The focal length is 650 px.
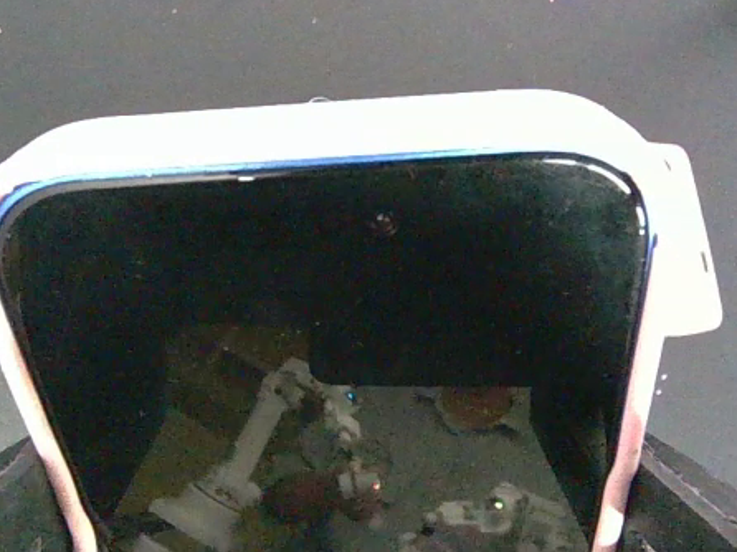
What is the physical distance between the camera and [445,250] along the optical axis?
7.3cm

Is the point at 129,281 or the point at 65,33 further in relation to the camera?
the point at 65,33

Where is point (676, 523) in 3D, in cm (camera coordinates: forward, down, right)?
(7.5, 2.7, 3.4)

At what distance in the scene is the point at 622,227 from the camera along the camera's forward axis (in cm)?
6.9

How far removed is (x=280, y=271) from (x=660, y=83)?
581mm

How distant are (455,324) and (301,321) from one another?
1.8 cm

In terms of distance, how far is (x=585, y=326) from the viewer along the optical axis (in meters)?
0.08

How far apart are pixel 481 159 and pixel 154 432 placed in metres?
0.06

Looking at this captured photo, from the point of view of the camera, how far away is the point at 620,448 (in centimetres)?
8.5

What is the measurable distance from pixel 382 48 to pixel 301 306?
0.36m

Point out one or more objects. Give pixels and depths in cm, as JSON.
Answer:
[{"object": "phone", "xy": [323, 318], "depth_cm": 7.9}]

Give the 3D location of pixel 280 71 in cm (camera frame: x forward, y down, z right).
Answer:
(36.1, -11.6, -5.0)

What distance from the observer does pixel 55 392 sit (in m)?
0.08

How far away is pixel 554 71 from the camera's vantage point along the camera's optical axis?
1.608 ft

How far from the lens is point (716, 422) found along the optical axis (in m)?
0.53

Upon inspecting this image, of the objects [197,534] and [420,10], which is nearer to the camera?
[197,534]

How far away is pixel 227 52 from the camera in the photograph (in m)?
0.34

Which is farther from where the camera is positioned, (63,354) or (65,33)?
(65,33)
